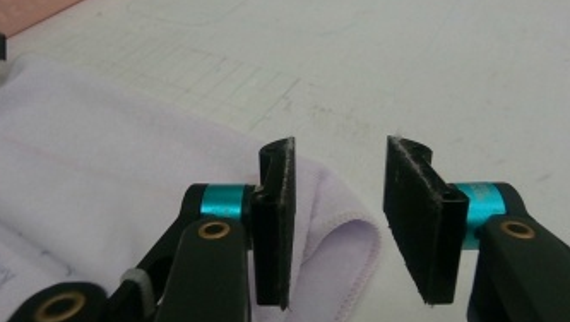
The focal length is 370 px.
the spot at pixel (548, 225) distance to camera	6.9 inches
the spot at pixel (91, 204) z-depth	9.3 inches
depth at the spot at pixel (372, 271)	7.0 inches
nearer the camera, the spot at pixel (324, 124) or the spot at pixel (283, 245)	the spot at pixel (283, 245)
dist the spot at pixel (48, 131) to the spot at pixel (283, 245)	11.3 inches
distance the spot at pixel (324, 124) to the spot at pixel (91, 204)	6.2 inches
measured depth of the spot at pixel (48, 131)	11.6 inches
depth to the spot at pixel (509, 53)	10.5 inches
